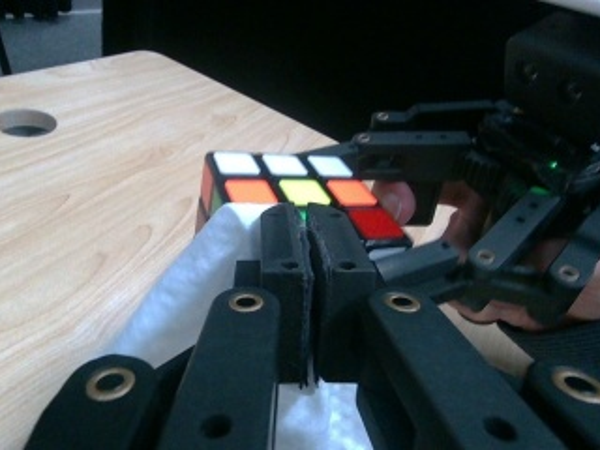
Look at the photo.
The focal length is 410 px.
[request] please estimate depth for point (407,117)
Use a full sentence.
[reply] Point (407,117) sits 0.194 m from the camera.
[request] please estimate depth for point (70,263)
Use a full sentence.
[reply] Point (70,263) sits 0.245 m from the camera.
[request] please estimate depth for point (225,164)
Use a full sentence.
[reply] Point (225,164) sits 0.146 m from the camera.
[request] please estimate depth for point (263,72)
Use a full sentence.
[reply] Point (263,72) sits 0.915 m from the camera.
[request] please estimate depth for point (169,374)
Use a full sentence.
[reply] Point (169,374) sits 0.064 m from the camera.
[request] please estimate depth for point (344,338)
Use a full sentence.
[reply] Point (344,338) sits 0.080 m from the camera.
